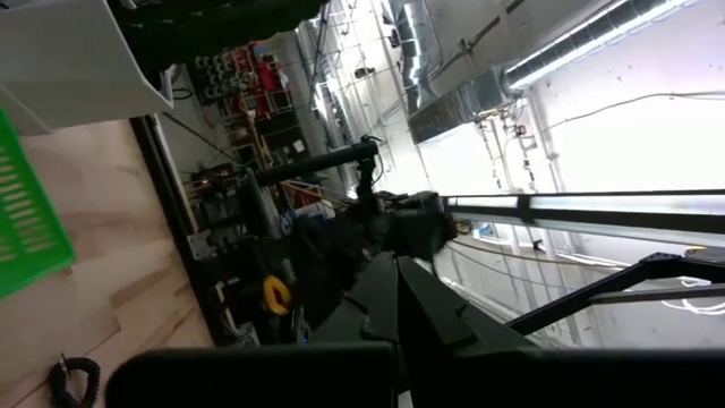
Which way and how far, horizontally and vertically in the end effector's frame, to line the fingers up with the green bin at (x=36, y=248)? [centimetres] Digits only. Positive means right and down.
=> -27, 7
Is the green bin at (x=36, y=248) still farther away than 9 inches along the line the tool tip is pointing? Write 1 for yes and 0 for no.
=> 0
